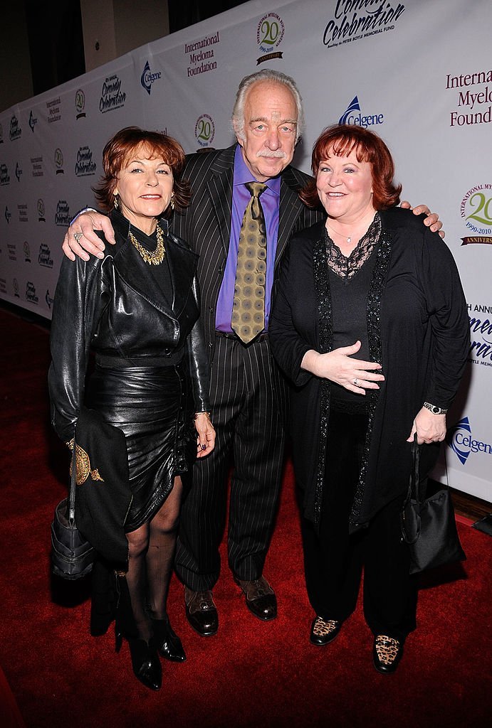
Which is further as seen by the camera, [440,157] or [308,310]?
[440,157]

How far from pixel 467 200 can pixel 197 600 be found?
2610 mm

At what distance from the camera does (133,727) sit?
2.10 meters

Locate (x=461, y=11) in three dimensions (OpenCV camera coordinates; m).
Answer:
(1.16, -1.91, 3.13)

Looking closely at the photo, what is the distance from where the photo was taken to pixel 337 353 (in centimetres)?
196

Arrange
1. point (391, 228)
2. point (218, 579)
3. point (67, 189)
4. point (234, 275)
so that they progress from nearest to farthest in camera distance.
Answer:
1. point (391, 228)
2. point (234, 275)
3. point (218, 579)
4. point (67, 189)

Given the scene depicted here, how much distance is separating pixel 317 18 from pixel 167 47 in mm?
1936

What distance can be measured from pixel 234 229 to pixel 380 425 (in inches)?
38.6

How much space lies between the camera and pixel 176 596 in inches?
112

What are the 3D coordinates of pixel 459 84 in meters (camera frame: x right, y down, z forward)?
(1.19, -1.55, 3.22)

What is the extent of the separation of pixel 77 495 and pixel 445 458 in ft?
7.99

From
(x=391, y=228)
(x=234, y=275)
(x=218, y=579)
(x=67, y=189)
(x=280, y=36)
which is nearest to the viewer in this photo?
(x=391, y=228)

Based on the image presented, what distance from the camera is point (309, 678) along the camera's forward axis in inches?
90.9

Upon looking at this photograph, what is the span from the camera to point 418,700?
7.19ft

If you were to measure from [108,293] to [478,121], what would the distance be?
94.3 inches

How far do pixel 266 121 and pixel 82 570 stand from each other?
5.81ft

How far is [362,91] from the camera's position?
148 inches

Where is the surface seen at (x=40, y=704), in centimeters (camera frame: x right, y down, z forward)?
(-78, 129, 220)

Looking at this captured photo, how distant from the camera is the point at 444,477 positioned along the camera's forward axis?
149 inches

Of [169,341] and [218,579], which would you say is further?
[218,579]

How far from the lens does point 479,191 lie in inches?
129

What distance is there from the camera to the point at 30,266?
9.28 m

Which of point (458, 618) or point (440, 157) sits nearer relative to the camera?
point (458, 618)
